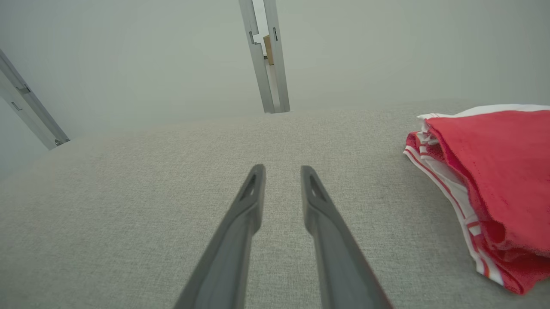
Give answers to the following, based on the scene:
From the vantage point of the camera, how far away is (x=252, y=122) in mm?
425

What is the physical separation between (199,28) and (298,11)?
302 mm

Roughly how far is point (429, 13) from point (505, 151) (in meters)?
0.580

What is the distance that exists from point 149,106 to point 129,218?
2.298 feet

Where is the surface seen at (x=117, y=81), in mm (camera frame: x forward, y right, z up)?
(777, -589, 273)

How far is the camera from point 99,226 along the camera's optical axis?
10.03 inches

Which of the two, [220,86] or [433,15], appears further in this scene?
[220,86]

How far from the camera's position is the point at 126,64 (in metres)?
0.734

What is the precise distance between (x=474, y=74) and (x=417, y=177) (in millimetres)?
633

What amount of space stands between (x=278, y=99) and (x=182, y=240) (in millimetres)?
612

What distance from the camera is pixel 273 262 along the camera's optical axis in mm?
187

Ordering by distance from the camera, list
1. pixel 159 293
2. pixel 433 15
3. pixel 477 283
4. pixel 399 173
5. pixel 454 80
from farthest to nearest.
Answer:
1. pixel 454 80
2. pixel 433 15
3. pixel 399 173
4. pixel 159 293
5. pixel 477 283

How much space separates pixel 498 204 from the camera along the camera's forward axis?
138 mm

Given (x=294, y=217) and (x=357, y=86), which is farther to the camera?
(x=357, y=86)

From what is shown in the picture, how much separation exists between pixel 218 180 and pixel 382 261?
8.00 inches

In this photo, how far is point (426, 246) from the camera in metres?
0.175

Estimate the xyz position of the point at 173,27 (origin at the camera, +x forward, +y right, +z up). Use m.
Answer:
(0.645, -0.313, 0.393)

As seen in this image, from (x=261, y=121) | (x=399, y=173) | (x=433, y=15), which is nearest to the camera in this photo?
(x=399, y=173)

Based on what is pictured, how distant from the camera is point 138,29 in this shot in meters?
0.659

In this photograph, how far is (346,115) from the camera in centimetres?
38.4

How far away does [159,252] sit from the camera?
8.39 inches

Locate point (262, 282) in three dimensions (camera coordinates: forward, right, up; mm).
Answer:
(177, -10, -108)
